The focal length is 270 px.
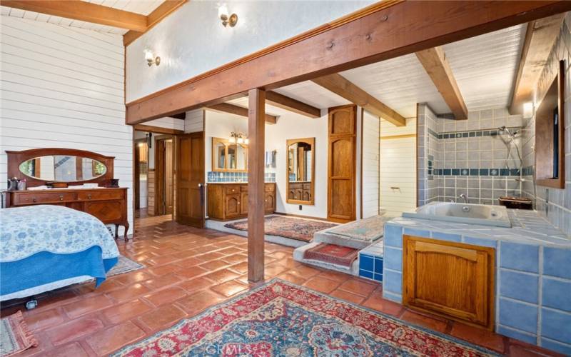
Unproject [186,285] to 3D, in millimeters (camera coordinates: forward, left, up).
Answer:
(2752, 1002, -1081)

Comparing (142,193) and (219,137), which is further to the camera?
(142,193)

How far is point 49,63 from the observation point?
4.08 metres

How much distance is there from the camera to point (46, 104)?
13.3 ft

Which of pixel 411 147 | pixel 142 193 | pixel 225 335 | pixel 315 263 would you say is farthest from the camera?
pixel 142 193

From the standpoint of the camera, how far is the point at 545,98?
278 centimetres

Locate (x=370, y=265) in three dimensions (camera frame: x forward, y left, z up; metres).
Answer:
(2.96, -0.93, -0.94)

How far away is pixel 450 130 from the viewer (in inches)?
237

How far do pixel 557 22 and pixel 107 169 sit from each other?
596 cm

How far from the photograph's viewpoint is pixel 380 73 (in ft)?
12.7

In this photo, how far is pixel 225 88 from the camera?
10.1ft

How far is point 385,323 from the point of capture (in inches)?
80.7

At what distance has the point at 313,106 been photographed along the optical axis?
5.91 meters

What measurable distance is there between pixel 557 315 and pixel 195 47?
4.22 metres

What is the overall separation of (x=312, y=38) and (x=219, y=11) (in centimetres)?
129

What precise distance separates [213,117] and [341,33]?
14.4ft

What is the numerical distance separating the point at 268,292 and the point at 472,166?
210 inches

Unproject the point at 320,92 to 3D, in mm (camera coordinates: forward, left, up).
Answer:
(4930, -628, 1561)

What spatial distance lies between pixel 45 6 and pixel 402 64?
459 centimetres

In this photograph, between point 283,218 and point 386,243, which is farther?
point 283,218

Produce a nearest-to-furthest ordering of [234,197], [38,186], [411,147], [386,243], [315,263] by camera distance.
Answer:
1. [386,243]
2. [315,263]
3. [38,186]
4. [234,197]
5. [411,147]

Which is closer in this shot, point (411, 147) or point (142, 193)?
point (411, 147)

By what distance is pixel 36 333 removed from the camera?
1.94m
